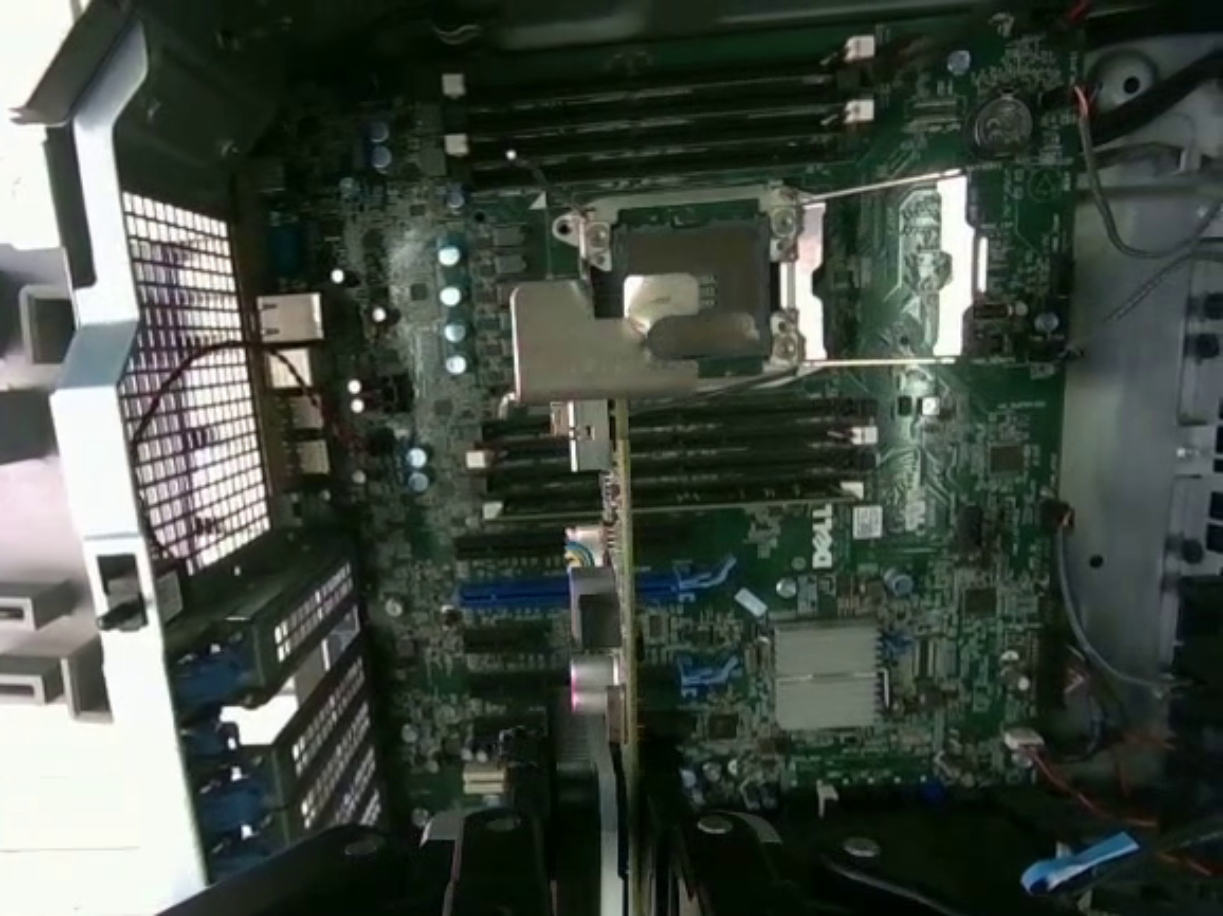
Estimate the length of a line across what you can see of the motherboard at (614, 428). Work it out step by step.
True span ~ 29.2 cm
Edges: (324, 447), (1061, 400)
Span in pixels = sqrt((1061 - 324)**2 + (447 - 400)**2) = 738 px
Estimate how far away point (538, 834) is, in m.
0.104
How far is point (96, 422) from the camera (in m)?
0.193
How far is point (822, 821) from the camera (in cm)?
35.6
